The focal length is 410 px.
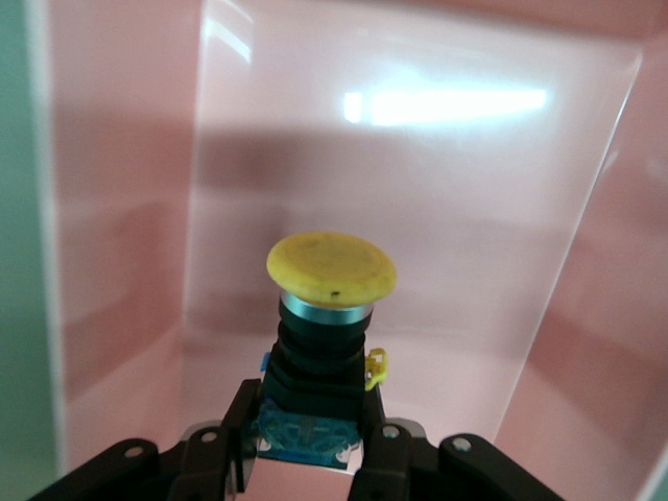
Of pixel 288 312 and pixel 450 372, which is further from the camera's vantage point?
pixel 450 372

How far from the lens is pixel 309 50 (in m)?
0.201

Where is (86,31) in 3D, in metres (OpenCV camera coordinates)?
(-0.089, -0.078, 0.142)

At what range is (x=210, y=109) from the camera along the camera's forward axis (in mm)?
217

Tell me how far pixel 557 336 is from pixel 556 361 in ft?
0.043

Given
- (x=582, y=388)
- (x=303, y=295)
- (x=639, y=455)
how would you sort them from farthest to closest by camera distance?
1. (x=582, y=388)
2. (x=639, y=455)
3. (x=303, y=295)

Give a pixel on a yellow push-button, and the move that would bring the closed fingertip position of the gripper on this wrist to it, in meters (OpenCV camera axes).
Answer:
[331, 314], offset (0.009, -0.042, -0.047)

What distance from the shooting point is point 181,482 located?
90 mm

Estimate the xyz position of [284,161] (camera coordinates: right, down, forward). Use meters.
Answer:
(-0.028, -0.050, 0.221)

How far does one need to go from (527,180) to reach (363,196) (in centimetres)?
8.7

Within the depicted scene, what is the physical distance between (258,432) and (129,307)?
106 mm

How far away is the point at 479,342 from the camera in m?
0.245

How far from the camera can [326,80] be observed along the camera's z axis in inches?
8.09

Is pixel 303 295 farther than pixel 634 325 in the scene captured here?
No

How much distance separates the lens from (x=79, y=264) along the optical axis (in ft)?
0.540

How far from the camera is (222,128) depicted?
219 mm

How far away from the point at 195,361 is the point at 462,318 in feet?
0.581

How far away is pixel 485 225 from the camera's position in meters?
0.222
